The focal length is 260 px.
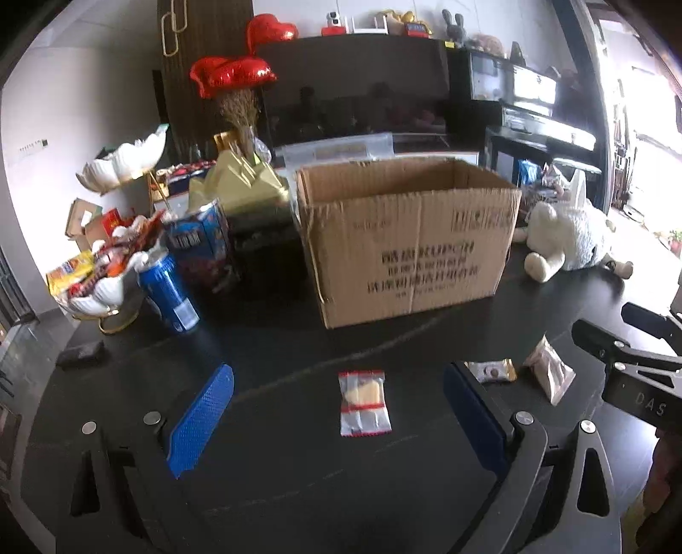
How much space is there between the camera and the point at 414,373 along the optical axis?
0.797 ft

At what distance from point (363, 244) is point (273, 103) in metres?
1.496

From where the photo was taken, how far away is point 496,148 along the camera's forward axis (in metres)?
1.575

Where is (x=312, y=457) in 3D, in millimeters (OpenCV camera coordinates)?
(-21, 142, 188)

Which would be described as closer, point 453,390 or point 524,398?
point 453,390

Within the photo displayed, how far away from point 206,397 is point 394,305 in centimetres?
23.7

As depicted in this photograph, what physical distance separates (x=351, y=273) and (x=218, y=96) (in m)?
1.503

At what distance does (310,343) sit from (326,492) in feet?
0.533

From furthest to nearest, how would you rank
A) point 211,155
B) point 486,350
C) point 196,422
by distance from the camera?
point 211,155, point 486,350, point 196,422

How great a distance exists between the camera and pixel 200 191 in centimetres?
40.1

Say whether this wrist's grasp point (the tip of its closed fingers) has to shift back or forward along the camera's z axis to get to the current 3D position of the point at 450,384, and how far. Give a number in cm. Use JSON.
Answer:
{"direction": "back", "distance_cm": 3.0}

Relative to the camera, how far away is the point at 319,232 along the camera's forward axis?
0.716ft

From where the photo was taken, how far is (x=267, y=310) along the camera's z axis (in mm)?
338

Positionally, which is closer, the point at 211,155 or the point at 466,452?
the point at 466,452

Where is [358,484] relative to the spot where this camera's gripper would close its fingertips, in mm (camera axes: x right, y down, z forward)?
(17, 120, 35)

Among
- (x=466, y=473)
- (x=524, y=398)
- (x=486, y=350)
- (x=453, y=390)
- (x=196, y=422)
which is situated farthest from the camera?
(x=486, y=350)

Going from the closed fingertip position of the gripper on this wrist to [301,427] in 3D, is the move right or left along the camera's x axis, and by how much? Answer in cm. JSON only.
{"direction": "left", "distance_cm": 3.2}

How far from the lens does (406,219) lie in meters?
0.220

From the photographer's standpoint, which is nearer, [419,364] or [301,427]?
[301,427]

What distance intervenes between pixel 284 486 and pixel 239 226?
0.343 m

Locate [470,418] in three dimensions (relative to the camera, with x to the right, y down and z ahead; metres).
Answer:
(0.049, 0.047, 0.079)

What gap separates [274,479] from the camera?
173mm

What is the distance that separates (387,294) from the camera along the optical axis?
0.908ft

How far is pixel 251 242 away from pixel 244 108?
51.90 inches

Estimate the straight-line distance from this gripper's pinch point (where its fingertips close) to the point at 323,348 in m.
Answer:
0.155

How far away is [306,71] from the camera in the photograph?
111.8cm

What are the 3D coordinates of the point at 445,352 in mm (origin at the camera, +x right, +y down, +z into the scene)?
(114, 66, 257)
